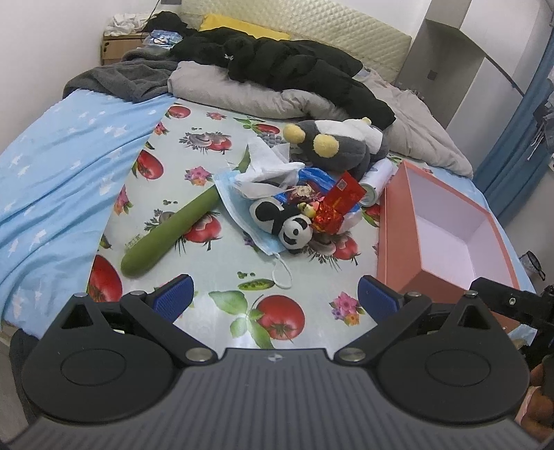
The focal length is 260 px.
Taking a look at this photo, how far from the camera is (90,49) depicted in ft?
3.526

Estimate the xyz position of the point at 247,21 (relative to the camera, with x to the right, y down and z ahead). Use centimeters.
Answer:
(-21.0, -141.9, 148.0)

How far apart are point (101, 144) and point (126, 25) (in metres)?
1.441

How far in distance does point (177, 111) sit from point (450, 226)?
795 millimetres

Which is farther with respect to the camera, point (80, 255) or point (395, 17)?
point (395, 17)

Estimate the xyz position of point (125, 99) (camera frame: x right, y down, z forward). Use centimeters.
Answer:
(-45.2, -35.2, 61.9)

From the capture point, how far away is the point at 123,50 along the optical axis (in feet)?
4.044

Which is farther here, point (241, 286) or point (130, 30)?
point (130, 30)

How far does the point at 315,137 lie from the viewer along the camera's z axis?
1.737 ft

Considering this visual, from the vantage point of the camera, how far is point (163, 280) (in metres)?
0.318

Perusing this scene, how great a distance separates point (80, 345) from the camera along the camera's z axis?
0.051 metres

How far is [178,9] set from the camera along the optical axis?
54.11 inches

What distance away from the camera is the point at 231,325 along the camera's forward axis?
0.998ft

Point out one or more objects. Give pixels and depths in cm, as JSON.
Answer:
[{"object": "small panda plush", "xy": [289, 227], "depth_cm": 38.7}, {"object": "red foil packet", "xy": [341, 203], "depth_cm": 40.2}, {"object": "blue face mask", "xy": [242, 222], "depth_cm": 42.0}, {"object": "long green plush cucumber", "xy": [170, 230], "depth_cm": 35.0}, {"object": "fruit-print cloth", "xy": [222, 305], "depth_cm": 32.0}, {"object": "grey penguin plush", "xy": [332, 145], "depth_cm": 51.1}]

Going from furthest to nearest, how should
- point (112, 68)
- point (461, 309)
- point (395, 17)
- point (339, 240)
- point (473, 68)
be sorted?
1. point (395, 17)
2. point (473, 68)
3. point (112, 68)
4. point (339, 240)
5. point (461, 309)

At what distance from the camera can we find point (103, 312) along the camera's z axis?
0.249 ft

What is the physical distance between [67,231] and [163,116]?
1.246ft

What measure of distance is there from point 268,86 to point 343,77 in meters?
0.241
